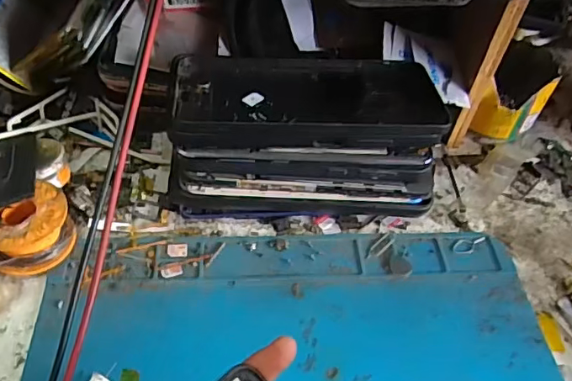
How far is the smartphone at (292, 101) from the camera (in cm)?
32.6
